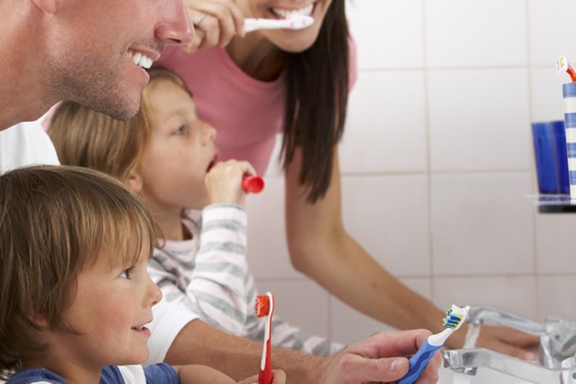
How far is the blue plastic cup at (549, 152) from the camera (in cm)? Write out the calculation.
Edges: (547, 121), (554, 194)
True span ≈ 13.1 cm
Span in the image = √((554 − 547)² + (194 − 121)²) = 73 px
Focal length ≈ 1000 px
Depth = focal length × true span ÷ span in the image = 1000 × 13.1 ÷ 73 = 179.5 cm
